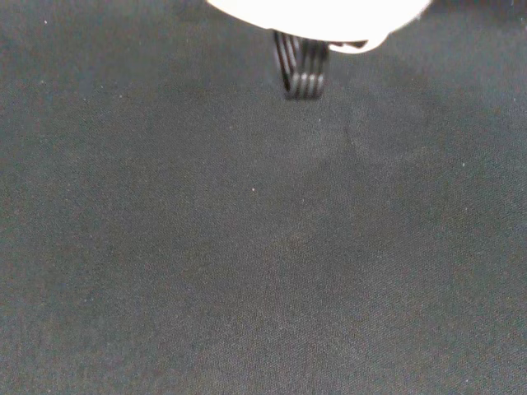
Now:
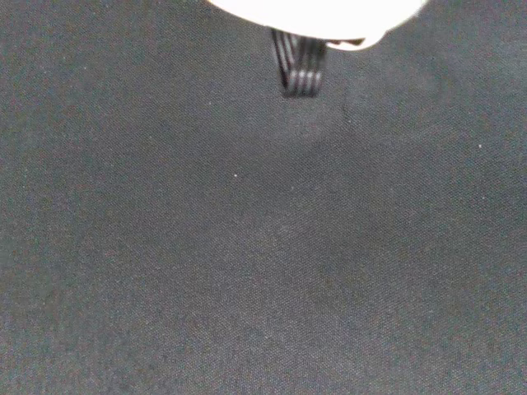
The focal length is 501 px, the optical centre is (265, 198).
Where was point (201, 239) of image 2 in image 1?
[223, 244]
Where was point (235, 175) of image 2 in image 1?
[253, 189]
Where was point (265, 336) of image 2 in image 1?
[280, 327]
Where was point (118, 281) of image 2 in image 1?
[151, 280]
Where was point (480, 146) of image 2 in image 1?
[463, 164]
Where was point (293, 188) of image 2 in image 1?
[303, 200]
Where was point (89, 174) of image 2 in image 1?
[125, 188]
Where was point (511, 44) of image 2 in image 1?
[489, 78]
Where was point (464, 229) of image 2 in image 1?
[449, 235]
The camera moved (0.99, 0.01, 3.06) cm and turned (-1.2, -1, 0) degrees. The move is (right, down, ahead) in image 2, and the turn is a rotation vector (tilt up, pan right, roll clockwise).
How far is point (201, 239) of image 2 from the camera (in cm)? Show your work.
In image 1: (223, 244)
Lens distortion: small
Without the rotation = (223, 244) rotated by (1.2, 1, 0) degrees = (232, 233)
Disparity in x = 232 − 201 = 31 px
Pixels from centre = 232 − 265 = -33 px
Depth = (focal length × move right − pixels from centre × move ahead) / disparity = (501 × 0.99 − (-33) × 3.06) / 31 = (495.99 − (-100.98)) / 31 = 596.97 / 31 = 19.3 cm
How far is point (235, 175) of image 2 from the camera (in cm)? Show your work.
In image 1: (253, 189)
Lens distortion: small
Without the rotation = (253, 189) rotated by (1.2, 1, 0) degrees = (262, 179)
Disparity in x = 262 − 235 = 27 px
Pixels from centre = 262 − 265 = -3 px
Depth = (focal length × move right − pixels from centre × move ahead) / disparity = (501 × 0.99 − (-3) × 3.06) / 27 = (495.99 − (-9.18)) / 27 = 505.17 / 27 = 18.7 cm
